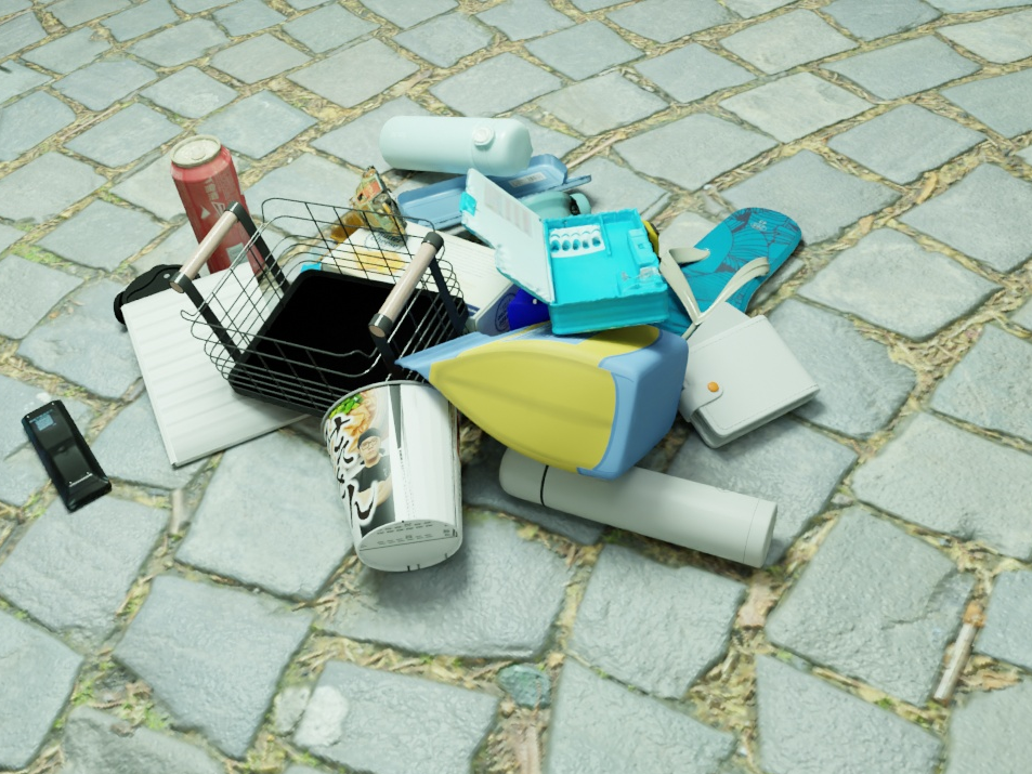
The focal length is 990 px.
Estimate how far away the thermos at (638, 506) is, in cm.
81.6
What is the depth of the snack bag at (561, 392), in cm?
84.3
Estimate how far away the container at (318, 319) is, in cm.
92.3
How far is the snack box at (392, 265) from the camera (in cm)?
105.1
